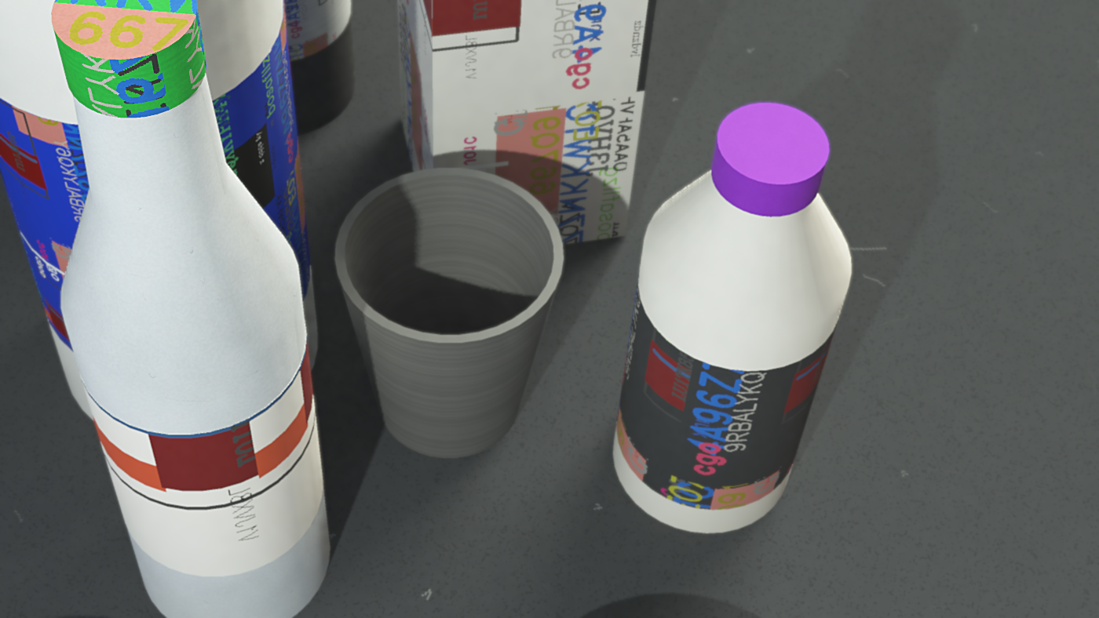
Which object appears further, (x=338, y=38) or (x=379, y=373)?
(x=338, y=38)

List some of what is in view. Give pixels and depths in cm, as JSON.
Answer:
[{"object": "bottle", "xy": [732, 326], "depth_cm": 45.1}]

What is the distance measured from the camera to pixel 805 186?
1.405 ft

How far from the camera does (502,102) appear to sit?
1.780 ft

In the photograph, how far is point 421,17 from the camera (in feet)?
1.751

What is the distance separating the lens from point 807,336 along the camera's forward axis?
18.04 inches

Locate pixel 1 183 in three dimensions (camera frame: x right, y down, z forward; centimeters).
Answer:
(-20.7, -4.8, 61.5)

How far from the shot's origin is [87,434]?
1.798 feet

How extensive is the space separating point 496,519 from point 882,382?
149 mm

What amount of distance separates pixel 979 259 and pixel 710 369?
0.633ft

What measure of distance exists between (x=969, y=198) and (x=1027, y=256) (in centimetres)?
3.4

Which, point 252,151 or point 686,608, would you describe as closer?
point 252,151

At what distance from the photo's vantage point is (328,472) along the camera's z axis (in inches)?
21.40

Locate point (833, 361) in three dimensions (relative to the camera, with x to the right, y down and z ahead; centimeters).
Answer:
(10.2, 1.9, 58.3)

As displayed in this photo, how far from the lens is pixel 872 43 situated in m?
0.687

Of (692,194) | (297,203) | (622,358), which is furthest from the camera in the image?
(622,358)

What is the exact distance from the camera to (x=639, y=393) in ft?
1.646

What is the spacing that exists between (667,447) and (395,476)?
97mm
